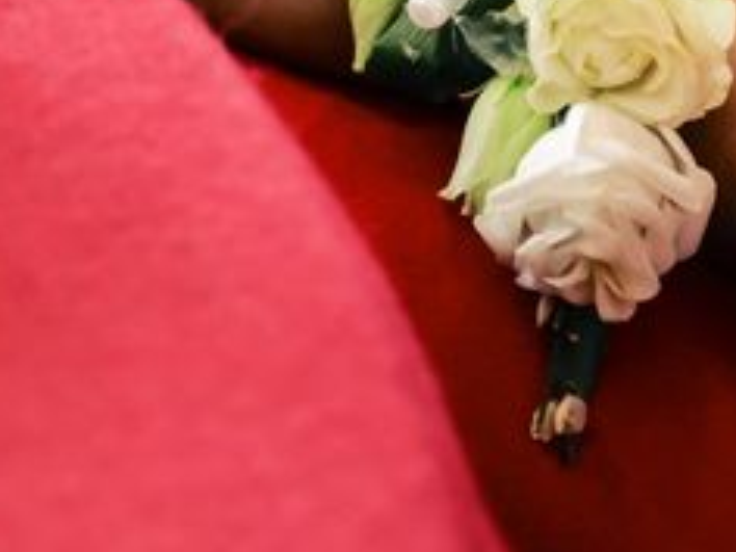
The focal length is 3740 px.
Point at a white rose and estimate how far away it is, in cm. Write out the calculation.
Location: (600, 210)
Endpoints: (491, 247), (709, 173)
Span in pixels = sqrt((709 - 491)^2 + (247 - 173)^2) = 230 px
Physical span: about 4.4 cm
Distance = focal length * physical span / span in pixels = 3740 * 4.4 / 230 = 71.5 cm
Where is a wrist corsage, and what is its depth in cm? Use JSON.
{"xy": [513, 23], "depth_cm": 74.4}
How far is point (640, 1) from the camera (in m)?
0.722
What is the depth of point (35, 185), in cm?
62.7
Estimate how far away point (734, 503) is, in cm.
73.5
